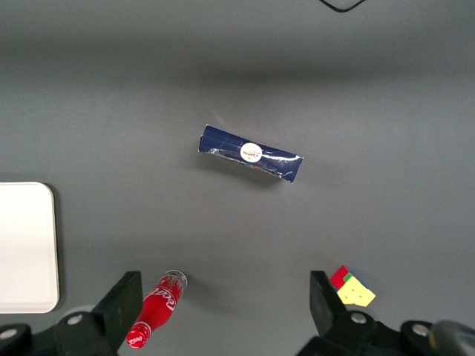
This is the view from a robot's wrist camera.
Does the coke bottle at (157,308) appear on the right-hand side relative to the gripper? No.
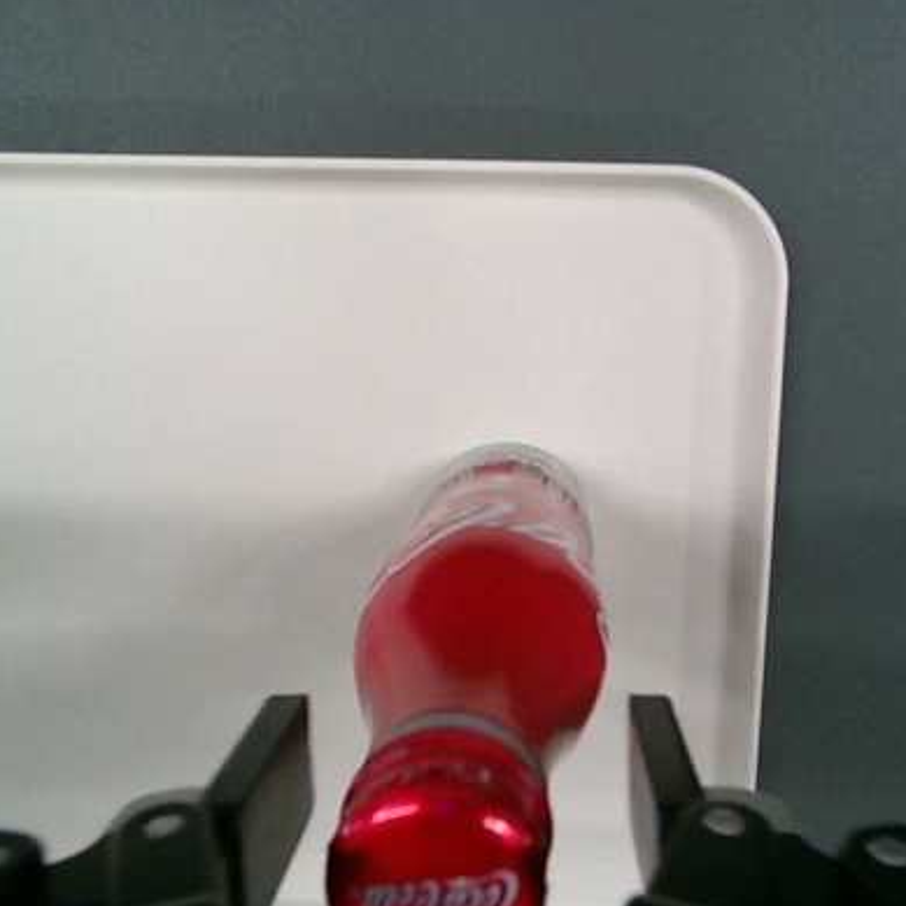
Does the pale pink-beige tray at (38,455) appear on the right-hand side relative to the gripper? No.
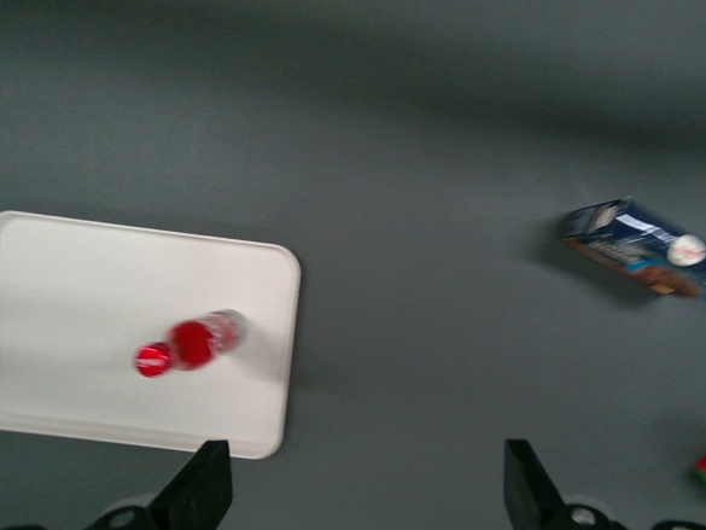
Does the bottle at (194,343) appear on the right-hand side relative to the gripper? No.
